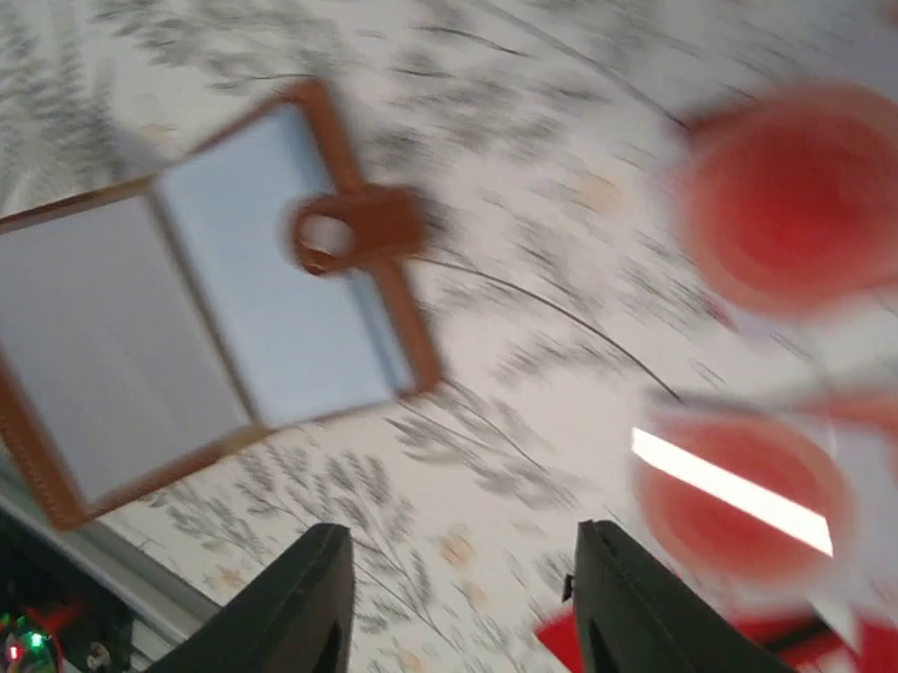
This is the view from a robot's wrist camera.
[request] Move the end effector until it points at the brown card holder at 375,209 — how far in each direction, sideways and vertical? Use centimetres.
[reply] 3 to the left; 3 up
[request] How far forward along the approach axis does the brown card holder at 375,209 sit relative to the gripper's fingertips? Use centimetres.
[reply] 9
